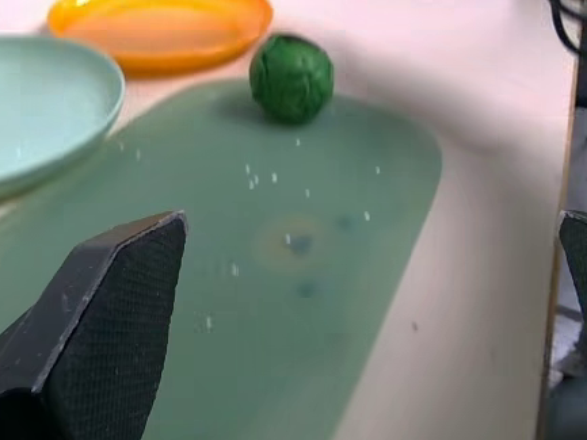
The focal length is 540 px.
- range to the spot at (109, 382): 7 cm
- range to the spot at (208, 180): 32 cm
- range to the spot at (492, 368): 23 cm
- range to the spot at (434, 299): 26 cm
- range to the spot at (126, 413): 8 cm
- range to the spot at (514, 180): 33 cm
